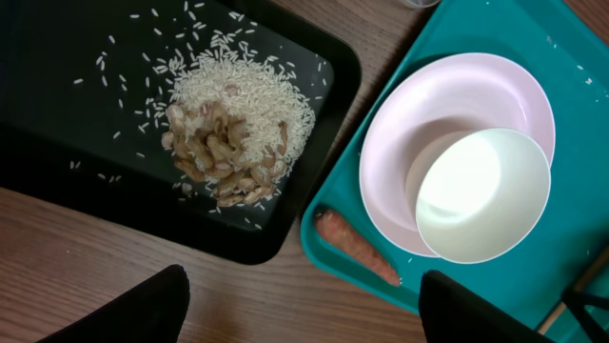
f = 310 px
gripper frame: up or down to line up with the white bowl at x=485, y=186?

Down

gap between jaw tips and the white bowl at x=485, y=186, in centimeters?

26.5 cm

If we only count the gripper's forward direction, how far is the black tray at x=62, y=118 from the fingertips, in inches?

6.2 in

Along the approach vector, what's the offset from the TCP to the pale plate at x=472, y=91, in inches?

7.9 in

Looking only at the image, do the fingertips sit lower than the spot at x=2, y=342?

No

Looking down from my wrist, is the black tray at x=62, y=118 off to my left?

Yes

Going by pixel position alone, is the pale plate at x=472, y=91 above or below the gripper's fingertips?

Above

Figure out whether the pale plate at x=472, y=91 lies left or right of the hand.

Right

